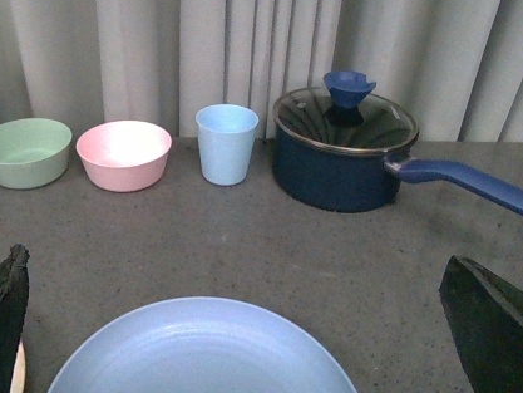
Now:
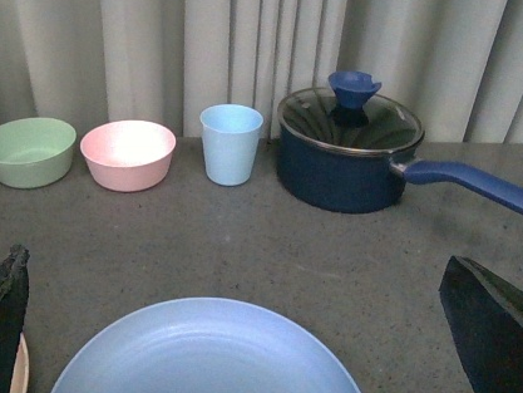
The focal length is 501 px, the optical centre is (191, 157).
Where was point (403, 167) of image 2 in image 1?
[397, 166]
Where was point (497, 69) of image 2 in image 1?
[491, 68]
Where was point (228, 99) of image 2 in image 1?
[224, 99]
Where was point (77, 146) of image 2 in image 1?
[72, 146]
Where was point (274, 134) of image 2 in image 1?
[269, 134]
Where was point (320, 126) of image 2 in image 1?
[315, 125]
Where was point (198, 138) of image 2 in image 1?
[194, 138]
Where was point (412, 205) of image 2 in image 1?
[407, 204]
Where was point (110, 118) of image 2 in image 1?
[106, 119]
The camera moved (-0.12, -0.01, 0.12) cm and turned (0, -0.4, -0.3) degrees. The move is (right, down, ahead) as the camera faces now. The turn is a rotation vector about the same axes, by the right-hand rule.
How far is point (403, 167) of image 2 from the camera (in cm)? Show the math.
Same point in image 1: (397, 166)
Lens distortion: small
Corrected for the turn = (397, 166) rotated by (0, 0.4, 0.3) degrees = (401, 167)
Shift in x = 401 − 403 = -2 px, too small to triangulate
Estimated depth ≈ 53.0 cm
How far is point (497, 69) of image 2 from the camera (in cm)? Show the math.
Same point in image 1: (491, 68)
Lens distortion: small
Corrected for the turn = (491, 68) rotated by (0, 0.4, 0.3) degrees = (496, 69)
Shift in x = 496 − 497 = -1 px, too small to triangulate
Estimated depth ≈ 66.7 cm
